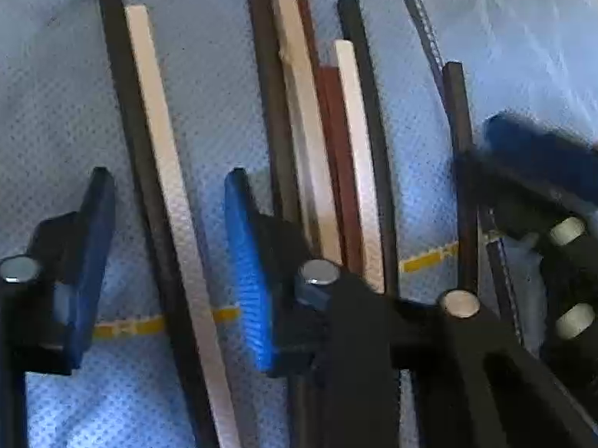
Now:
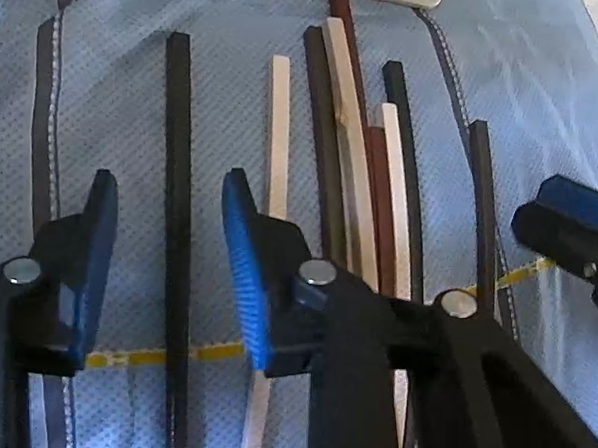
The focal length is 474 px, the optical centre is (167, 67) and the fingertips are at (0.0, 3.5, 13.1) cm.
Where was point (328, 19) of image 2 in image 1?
out of view
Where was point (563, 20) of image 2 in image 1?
out of view
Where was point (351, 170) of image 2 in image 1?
[300, 112]
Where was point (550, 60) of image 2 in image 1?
out of view
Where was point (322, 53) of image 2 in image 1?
out of view
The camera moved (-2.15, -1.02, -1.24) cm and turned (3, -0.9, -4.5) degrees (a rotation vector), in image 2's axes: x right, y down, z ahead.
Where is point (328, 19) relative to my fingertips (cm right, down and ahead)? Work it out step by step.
Same point in image 1: out of view, so can't triangulate
Estimated depth ≈ 18.2 cm
Right of the camera ≈ 6.5 cm
Down from the camera ≈ -1.9 cm
From the fingertips = (right, down, depth) - fingertips = (6.5, -1.9, 18.2) - (0.0, 3.5, 13.1) = (6.5, -5.4, 5.1) cm
Between the fingers? no
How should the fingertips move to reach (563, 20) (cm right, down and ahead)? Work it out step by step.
Same point in image 1: out of view, so can't triangulate
Estimated depth ≈ 21.7 cm
Right of the camera ≈ 24.7 cm
Down from the camera ≈ -3.0 cm
From the fingertips = (right, down, depth) - fingertips = (24.7, -3.0, 21.7) - (0.0, 3.5, 13.1) = (24.7, -6.5, 8.6) cm
Between the fingers? no
